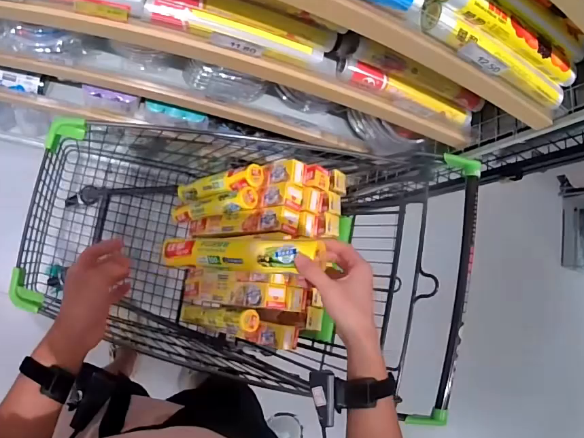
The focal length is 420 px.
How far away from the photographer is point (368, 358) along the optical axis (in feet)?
1.539

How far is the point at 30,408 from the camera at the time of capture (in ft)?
1.134

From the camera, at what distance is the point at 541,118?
66.9 cm

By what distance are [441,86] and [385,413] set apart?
1.978 ft

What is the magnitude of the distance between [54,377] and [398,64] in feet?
2.357

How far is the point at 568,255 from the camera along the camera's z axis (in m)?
2.228

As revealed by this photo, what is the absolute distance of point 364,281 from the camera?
507 mm

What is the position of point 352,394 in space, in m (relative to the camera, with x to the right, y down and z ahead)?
(0.075, 0.210, 0.469)

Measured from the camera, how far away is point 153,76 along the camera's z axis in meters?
0.829

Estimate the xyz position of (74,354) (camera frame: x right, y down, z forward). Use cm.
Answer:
(-23.3, 15.0, 39.6)

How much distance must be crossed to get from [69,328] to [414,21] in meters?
0.589

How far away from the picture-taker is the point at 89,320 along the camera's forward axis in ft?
1.369

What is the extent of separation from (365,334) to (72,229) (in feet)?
2.483

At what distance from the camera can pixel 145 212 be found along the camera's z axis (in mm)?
999

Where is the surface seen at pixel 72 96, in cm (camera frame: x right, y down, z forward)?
(-59.6, -33.5, 100.5)

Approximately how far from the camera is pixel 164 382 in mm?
1390
